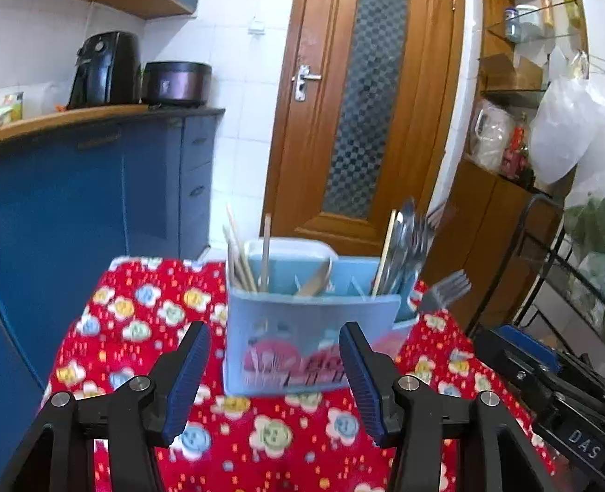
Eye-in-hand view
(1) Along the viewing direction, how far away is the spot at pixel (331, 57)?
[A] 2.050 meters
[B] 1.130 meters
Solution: B
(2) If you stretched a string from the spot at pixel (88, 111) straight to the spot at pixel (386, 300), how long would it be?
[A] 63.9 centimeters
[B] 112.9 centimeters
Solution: A
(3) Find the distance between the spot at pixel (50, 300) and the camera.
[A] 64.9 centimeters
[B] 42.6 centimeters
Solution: B
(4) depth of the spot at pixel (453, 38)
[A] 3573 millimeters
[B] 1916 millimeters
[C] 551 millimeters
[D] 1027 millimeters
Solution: D
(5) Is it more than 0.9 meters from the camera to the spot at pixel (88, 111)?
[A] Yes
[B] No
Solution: B
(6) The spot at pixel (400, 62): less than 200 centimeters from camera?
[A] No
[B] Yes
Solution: B
